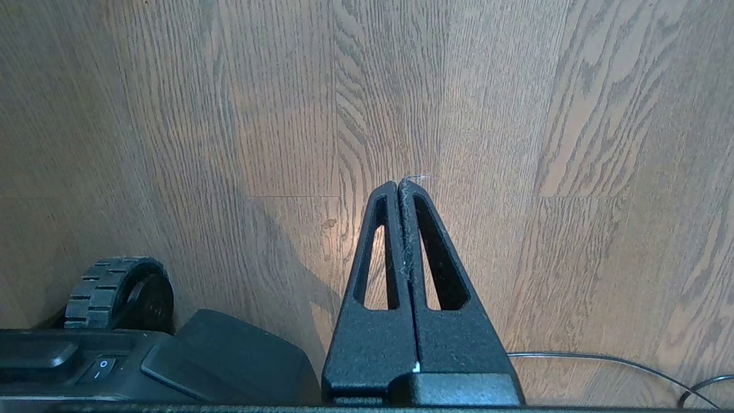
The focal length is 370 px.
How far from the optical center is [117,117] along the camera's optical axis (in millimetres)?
445

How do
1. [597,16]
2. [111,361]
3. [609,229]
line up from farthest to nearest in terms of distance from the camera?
[609,229], [597,16], [111,361]

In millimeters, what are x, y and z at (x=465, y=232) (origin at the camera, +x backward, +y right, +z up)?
(-493, 130, -30)

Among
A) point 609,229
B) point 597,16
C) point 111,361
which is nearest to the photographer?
point 111,361

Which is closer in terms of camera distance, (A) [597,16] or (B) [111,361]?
(B) [111,361]

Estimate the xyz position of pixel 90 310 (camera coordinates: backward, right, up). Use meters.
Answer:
(-0.416, -0.315, -0.113)

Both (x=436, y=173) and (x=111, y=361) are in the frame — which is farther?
(x=436, y=173)

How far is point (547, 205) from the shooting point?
0.47m

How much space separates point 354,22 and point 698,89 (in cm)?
39.7

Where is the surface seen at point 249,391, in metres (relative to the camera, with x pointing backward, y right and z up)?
(-0.385, -0.125, -0.189)

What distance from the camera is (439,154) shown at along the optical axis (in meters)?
0.45

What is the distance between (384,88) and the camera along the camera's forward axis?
423 mm

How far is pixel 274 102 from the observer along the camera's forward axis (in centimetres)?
43.3

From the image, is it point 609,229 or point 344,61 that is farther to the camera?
point 609,229

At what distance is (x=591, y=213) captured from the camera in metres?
0.48

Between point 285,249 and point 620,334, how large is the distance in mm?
523

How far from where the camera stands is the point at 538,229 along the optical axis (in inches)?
19.22

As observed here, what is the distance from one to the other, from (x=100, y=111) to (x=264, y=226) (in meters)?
0.24

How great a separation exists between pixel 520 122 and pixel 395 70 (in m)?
0.16

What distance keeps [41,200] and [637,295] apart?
0.84m

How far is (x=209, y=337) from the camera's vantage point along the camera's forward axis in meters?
0.45

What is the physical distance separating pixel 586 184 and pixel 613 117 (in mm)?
84

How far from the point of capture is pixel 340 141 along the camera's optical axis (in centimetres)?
45.0
